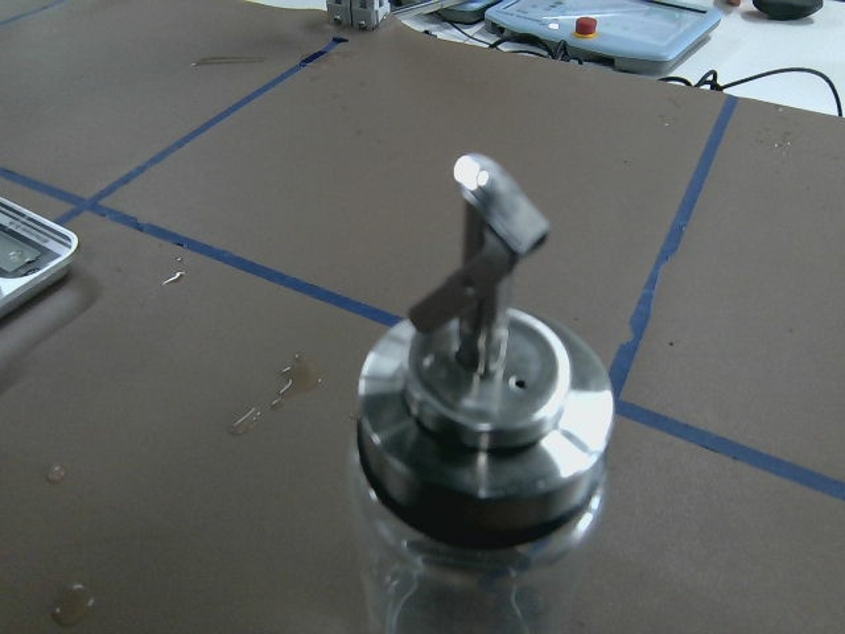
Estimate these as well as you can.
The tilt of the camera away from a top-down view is 45°.
